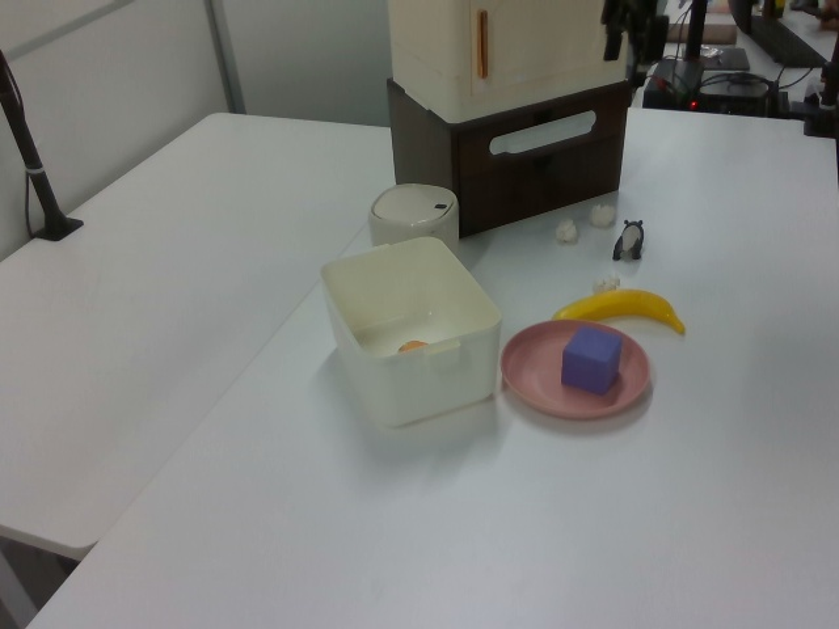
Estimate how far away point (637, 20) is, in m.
1.068
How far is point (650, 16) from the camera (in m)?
1.047
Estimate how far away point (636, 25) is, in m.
1.074
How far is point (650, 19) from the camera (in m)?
1.033
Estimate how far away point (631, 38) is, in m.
1.080
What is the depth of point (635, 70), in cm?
109.4
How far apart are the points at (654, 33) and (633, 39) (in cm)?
3.6
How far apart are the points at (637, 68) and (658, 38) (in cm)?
5.4
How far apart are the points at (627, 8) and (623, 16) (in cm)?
1.5
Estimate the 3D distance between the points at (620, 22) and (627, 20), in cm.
3.8
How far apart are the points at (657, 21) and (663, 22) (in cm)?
0.9
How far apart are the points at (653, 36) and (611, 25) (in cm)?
10.5
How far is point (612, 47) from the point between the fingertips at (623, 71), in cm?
4.6
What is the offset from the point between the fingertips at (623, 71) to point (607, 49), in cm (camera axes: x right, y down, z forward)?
-1.8, -3.8, 1.9
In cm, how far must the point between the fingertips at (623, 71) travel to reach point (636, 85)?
5.0
